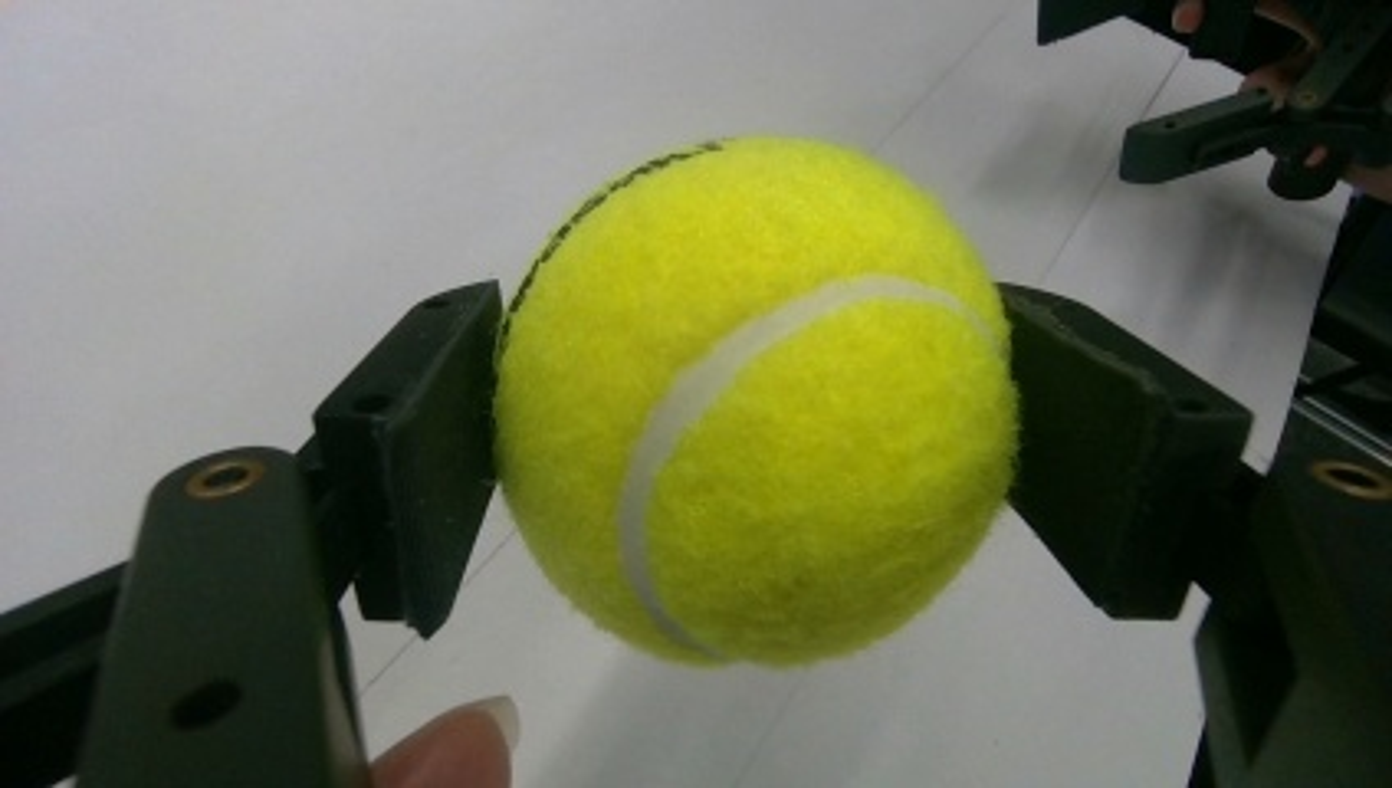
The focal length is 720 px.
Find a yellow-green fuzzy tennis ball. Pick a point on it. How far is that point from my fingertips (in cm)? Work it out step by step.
Where the fingertips would meet: at (727, 363), depth ≈ 10.8 cm
Yellow-green fuzzy tennis ball: at (756, 392), depth ≈ 7.4 cm
Ahead = object depth - fingertip depth = 7.4 - 10.8 = -3.4 cm
Right of the fingertips ≈ 0.2 cm
Down from the fingertips ≈ 0.4 cm
Total distance = √(ahead² + right² + down²) = √((-3.4)² + 0.2² + 0.4²) = 3.4 cm
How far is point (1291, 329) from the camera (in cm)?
32.0
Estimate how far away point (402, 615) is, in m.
0.081
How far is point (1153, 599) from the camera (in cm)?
8.2
